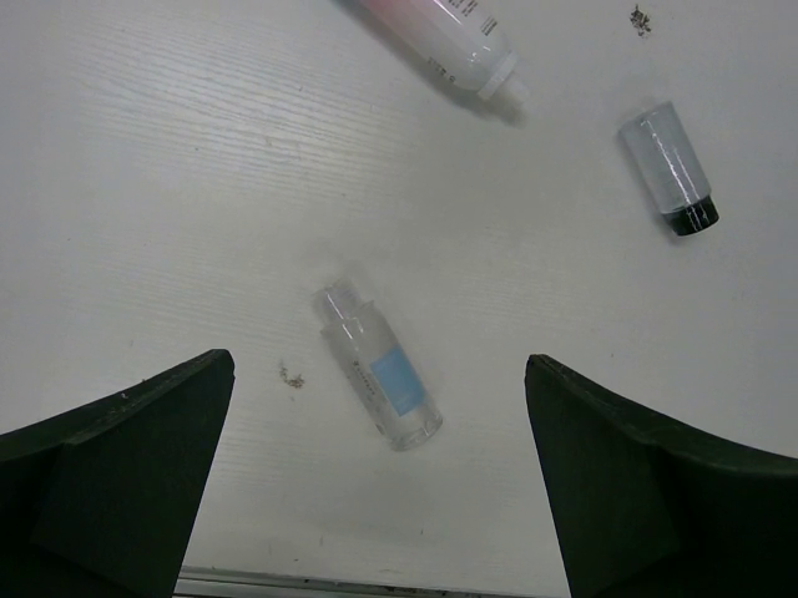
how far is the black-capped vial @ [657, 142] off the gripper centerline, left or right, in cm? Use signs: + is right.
18.4
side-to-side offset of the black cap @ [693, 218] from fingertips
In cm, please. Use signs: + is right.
21.4
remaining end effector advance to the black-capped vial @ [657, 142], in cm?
21.4
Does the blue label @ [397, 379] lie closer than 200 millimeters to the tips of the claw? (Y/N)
Y.
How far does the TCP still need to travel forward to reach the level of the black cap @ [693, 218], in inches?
7.1
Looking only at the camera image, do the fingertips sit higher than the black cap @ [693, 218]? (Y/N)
N.
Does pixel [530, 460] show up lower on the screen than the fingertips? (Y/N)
Y.
